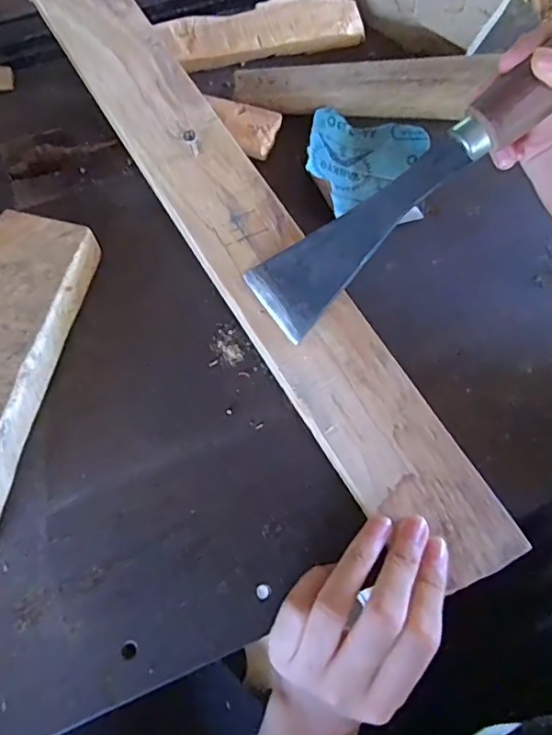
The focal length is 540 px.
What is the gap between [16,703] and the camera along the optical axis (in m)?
0.275

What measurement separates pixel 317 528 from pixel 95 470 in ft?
0.415

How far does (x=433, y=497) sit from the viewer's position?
0.946ft

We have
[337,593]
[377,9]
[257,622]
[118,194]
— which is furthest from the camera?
[377,9]

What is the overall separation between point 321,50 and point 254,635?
1.340 ft

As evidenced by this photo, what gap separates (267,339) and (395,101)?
210 millimetres

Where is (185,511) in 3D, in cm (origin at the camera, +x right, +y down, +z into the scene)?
(-4.9, 7.7, 30.7)

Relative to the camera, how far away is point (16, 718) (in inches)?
10.77

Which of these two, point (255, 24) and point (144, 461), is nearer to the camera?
point (144, 461)

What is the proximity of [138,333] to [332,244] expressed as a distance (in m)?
0.131

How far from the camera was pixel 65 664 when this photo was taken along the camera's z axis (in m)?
0.281

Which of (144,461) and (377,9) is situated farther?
(377,9)

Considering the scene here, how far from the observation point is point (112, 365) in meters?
0.327

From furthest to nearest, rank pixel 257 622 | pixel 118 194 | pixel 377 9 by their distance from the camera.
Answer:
pixel 377 9, pixel 118 194, pixel 257 622

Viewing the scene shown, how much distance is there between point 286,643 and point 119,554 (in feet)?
0.314

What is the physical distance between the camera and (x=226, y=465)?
1.028ft

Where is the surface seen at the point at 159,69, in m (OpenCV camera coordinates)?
(-0.078, -0.200, 0.344)

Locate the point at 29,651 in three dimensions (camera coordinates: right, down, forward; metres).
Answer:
(-0.120, 0.136, 0.282)

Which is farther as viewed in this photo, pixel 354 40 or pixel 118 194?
pixel 354 40

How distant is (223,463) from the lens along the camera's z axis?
314mm

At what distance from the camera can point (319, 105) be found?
37.6cm

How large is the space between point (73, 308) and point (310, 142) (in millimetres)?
198

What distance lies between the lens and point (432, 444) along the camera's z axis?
0.294 metres
